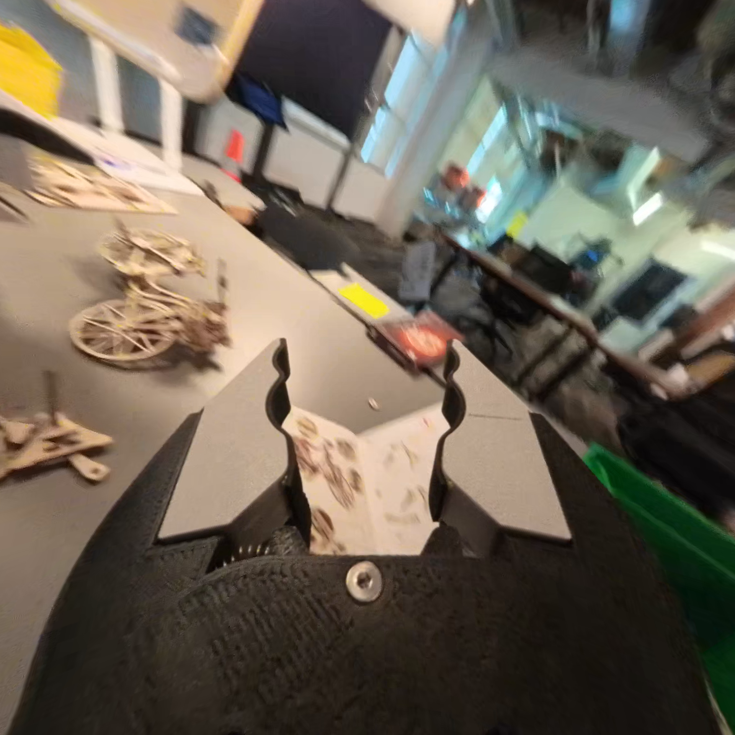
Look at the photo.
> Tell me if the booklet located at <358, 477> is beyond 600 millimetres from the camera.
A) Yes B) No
B
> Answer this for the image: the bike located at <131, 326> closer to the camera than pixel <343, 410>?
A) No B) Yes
B
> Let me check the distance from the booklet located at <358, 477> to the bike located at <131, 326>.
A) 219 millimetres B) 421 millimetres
A
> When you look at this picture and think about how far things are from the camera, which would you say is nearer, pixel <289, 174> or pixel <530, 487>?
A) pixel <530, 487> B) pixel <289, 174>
A
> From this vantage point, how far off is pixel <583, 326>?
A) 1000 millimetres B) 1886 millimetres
B
